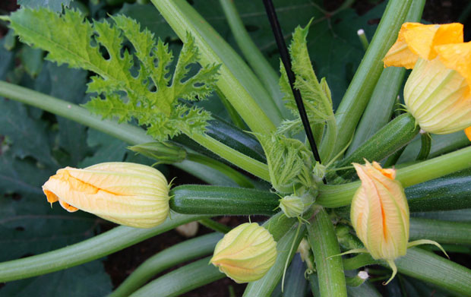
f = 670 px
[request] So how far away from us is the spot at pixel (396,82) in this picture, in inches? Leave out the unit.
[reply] 27.8
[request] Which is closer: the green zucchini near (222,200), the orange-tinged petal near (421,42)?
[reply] orange-tinged petal
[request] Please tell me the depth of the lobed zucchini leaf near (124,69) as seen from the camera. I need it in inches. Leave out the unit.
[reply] 22.1
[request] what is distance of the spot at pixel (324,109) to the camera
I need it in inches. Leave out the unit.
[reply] 22.7
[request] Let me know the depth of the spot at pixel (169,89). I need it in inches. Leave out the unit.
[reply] 22.9
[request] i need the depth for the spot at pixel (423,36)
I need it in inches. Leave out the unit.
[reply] 20.7
